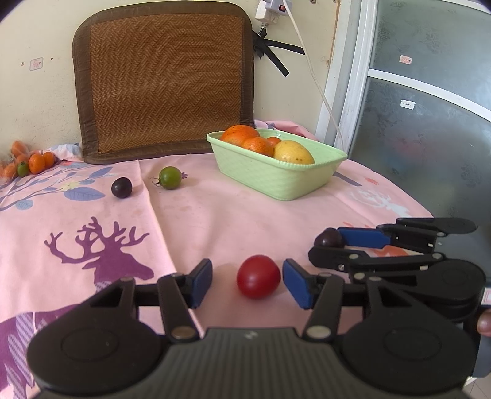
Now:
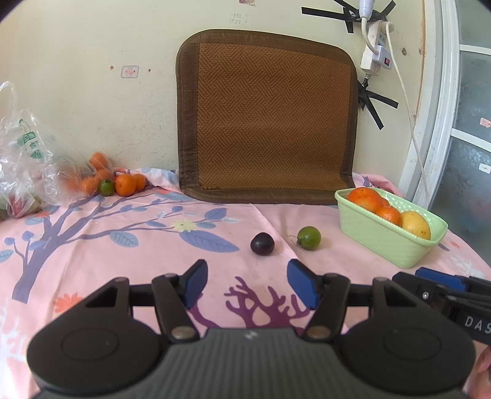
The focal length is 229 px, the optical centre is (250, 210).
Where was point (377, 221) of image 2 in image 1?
[240, 152]
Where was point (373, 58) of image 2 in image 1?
[266, 7]
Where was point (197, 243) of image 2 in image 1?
[73, 196]
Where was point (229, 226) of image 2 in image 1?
[105, 180]
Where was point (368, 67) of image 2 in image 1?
[262, 16]
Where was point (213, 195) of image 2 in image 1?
[104, 158]
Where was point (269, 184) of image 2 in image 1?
[160, 141]
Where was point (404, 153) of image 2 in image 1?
[318, 98]
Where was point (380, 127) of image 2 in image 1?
[285, 74]
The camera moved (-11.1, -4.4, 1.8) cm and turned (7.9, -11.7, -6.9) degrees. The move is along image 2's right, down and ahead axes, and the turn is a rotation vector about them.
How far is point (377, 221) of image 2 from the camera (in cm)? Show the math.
Match in image 1: (240, 152)
Lens distortion: too large to triangulate
Estimated depth ≈ 25.5 cm
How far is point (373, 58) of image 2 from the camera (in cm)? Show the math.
Match in image 1: (266, 7)
Lens distortion: too large to triangulate
Estimated depth ≈ 36.6 cm
